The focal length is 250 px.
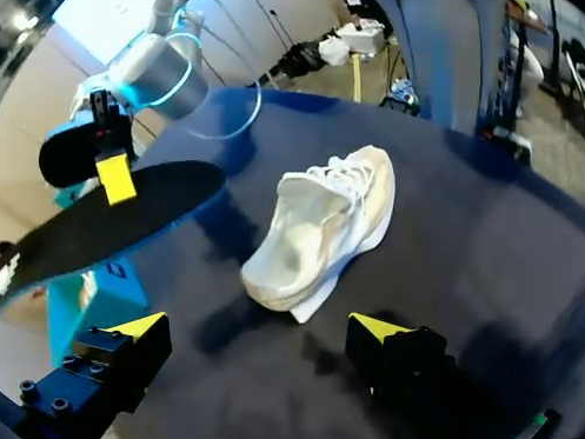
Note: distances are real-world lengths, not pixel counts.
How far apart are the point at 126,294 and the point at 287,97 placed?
24.86 inches

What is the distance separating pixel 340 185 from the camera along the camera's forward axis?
0.940 feet

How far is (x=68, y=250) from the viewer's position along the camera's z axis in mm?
103

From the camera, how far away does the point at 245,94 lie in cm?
73.6

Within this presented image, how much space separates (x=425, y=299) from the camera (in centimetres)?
28.6

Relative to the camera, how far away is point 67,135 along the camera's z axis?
6.13 inches

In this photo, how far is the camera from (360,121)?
1.562 feet

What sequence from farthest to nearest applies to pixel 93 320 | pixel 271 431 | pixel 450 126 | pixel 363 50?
pixel 363 50, pixel 450 126, pixel 93 320, pixel 271 431

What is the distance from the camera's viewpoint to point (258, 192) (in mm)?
493

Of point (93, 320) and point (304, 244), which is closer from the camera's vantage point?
point (304, 244)

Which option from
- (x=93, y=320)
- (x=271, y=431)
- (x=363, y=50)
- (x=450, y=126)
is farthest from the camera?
(x=363, y=50)

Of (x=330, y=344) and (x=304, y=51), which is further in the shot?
(x=304, y=51)

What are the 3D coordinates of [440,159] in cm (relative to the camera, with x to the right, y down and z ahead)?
(25.9, -10.2, 36.7)

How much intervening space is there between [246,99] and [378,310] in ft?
2.283

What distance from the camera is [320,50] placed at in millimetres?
1934

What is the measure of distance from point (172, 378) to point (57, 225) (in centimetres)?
38.0

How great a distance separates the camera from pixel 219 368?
0.338m

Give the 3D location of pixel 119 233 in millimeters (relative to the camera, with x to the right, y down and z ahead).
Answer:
(-100, 8, 119)

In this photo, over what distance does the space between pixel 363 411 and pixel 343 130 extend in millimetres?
491

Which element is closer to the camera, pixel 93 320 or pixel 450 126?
pixel 93 320

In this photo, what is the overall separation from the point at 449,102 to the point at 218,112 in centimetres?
74.7

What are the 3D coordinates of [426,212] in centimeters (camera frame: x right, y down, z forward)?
(20.5, -1.1, 34.0)

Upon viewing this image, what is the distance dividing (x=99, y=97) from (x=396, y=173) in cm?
42.0
